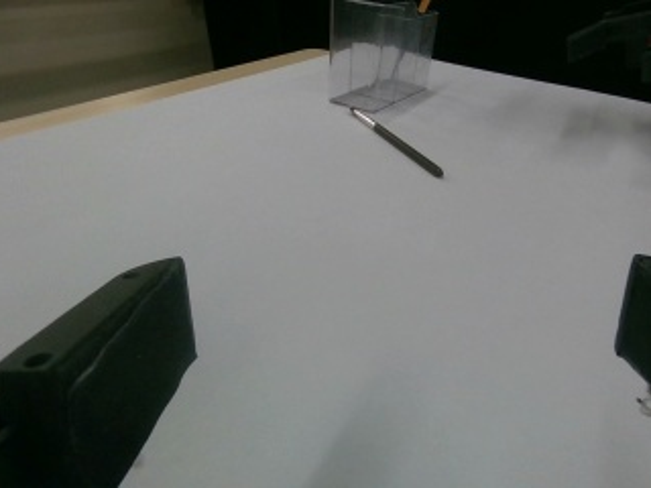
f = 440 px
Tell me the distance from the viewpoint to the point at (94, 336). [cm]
I'd estimate 6.6 cm.

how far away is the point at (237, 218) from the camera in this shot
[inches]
Somewhere near 11.2 in.

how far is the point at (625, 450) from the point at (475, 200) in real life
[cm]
The distance is about 18.9 cm.

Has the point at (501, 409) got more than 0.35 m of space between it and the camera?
No.

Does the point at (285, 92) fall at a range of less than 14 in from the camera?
No.

